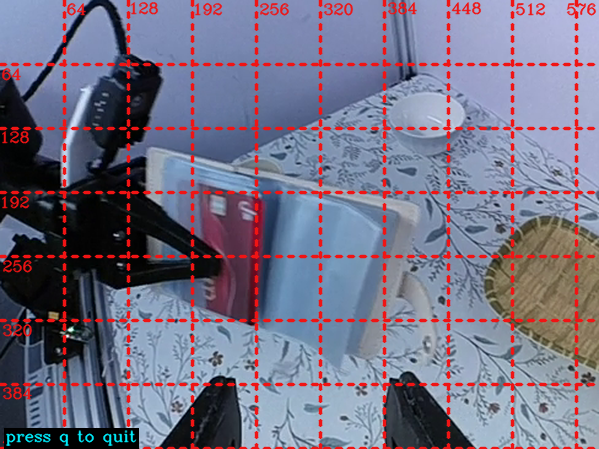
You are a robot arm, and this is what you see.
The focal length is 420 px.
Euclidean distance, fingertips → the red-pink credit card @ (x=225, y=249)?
~146 mm.

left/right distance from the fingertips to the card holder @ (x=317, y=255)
5 mm to the right.

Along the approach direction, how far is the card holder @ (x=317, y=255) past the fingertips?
~118 mm.

